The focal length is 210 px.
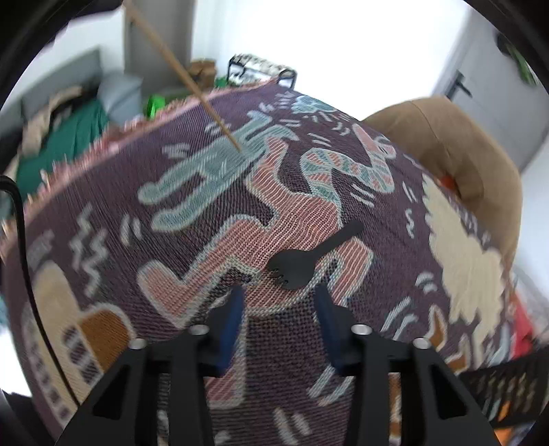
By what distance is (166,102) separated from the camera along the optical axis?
1632mm

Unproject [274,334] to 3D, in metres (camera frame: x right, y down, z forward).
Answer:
(-0.002, 0.066, 0.132)

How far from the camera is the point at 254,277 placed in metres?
0.150

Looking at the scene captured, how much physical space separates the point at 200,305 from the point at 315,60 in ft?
5.954

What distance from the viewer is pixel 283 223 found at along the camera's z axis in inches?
7.12

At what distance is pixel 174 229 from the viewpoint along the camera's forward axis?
0.517ft

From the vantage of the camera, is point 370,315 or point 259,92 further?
point 259,92

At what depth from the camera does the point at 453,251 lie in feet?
0.702

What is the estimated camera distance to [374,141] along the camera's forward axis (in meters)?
0.315

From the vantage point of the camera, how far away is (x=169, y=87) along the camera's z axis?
1.807m

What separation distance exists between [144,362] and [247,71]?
2132mm

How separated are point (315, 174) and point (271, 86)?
11.48 inches

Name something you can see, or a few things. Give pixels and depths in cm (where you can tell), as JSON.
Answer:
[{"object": "chopstick", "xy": [185, 77]}, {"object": "black plastic fork", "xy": [309, 252], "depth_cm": 16.9}]

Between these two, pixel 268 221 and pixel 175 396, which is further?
pixel 268 221

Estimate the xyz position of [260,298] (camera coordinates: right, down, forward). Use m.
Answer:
(-0.012, 0.044, 0.143)

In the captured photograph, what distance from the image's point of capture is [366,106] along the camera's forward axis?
1.252m

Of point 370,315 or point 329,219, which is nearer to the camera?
point 370,315

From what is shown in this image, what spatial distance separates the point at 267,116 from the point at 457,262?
344mm
